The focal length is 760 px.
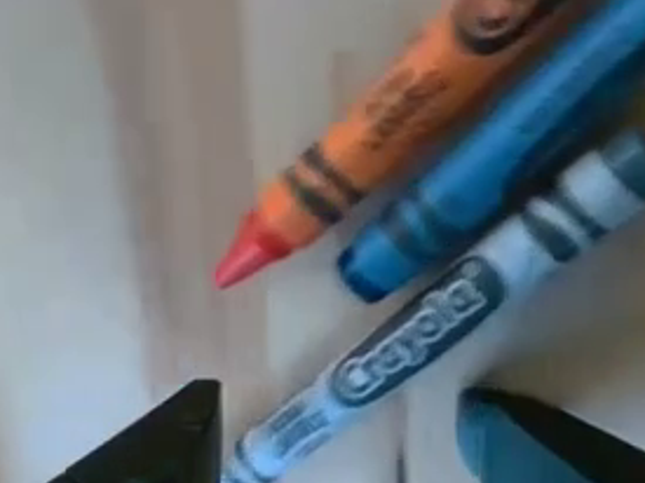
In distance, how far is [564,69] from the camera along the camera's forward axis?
0.254 ft

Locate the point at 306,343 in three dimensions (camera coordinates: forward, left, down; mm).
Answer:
(107, 2, 15)

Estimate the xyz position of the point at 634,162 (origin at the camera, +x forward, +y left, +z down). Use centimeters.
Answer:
(8.0, -3.2, -0.8)

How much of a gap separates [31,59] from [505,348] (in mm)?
72

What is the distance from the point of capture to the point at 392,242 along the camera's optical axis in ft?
0.296

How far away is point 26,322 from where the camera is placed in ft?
0.391

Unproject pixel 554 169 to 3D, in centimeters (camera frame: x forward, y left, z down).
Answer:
(8.8, -2.6, -0.8)

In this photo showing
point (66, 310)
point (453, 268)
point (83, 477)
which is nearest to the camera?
point (83, 477)

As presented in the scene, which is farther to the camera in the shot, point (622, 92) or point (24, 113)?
point (24, 113)

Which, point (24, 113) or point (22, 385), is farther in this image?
point (22, 385)

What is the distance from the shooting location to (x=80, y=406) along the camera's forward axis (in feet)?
0.407

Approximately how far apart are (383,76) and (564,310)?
3.7 cm

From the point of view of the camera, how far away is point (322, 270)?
101 millimetres

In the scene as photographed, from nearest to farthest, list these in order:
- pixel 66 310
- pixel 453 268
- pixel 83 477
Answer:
1. pixel 83 477
2. pixel 453 268
3. pixel 66 310

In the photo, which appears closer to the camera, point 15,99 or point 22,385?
point 15,99

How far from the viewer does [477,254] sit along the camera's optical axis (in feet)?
0.296

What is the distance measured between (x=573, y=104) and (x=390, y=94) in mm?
19

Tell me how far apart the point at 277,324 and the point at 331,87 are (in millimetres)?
35

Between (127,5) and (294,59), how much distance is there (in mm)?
22

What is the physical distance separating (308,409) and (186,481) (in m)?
0.032

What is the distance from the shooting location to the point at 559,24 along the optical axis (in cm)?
8.1

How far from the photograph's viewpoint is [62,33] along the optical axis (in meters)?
0.097

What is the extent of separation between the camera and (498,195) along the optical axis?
0.085 m
